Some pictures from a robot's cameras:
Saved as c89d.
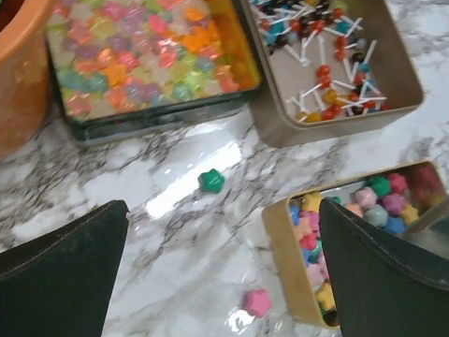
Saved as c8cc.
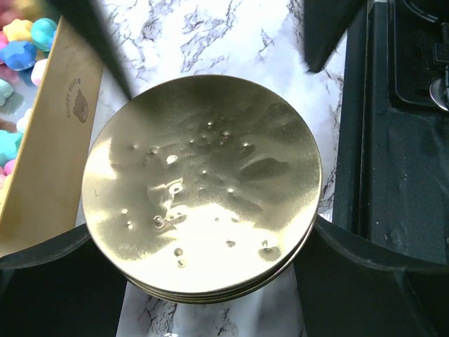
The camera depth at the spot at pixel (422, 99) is 178 millimeters.
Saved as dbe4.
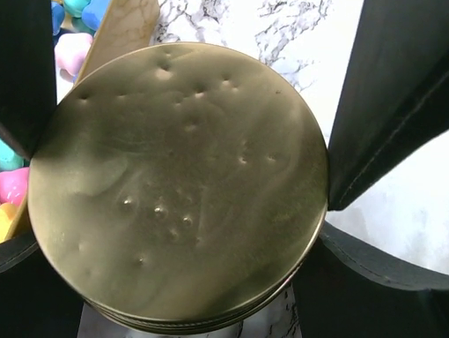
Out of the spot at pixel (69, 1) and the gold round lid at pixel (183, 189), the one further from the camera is the spot at pixel (69, 1).
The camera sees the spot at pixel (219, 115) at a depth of 96 millimeters.
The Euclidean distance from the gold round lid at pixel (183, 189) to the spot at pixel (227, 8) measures 155 millimeters.
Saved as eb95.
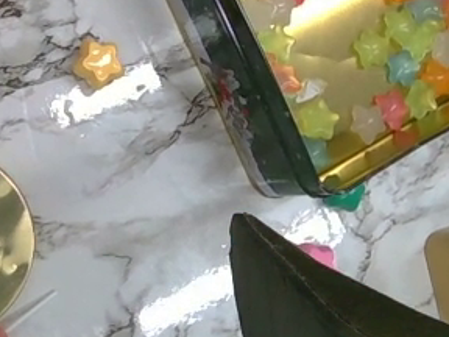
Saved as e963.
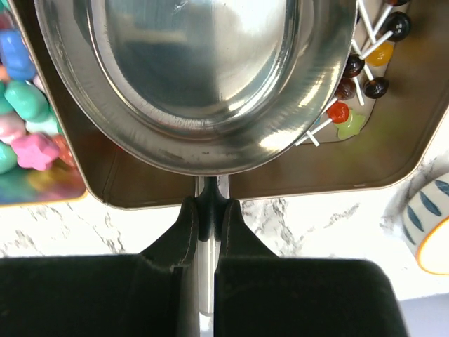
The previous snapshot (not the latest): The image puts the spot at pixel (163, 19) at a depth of 304 millimeters.
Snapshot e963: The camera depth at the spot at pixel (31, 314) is 30 millimeters.
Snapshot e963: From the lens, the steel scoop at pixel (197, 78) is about 132 millimeters away.
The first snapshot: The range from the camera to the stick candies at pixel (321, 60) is 432 millimeters.
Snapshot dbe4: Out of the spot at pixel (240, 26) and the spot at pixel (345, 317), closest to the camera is the spot at pixel (345, 317).
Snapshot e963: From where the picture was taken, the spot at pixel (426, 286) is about 383 millimeters away.
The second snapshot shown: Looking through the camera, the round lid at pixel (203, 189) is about 88 millimeters away.
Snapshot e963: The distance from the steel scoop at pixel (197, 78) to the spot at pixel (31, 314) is 119 millimeters.
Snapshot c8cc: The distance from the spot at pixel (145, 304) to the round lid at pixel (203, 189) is 86 millimeters.
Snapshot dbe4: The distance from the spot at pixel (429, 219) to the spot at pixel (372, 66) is 114 millimeters.
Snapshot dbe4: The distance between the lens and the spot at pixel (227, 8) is 204 millimeters.
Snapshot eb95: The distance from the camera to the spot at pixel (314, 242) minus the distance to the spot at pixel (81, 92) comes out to 52 millimeters.
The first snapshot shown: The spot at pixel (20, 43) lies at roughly 159 millimeters from the camera.
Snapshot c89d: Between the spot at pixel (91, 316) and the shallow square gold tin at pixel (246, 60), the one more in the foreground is the spot at pixel (91, 316).
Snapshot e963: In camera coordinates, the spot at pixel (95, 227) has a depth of 239 millimeters.
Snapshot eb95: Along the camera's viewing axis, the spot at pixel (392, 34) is 356 millimeters out.
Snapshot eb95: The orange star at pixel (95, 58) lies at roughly 271 millimeters from the camera.
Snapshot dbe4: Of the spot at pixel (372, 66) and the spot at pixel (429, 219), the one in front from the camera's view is the spot at pixel (372, 66).
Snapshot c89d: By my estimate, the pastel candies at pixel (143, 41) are 352 millimeters from the camera.
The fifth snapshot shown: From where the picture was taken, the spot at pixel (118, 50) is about 123 millimeters away.
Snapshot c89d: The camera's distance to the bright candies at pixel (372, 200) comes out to 381 millimeters.
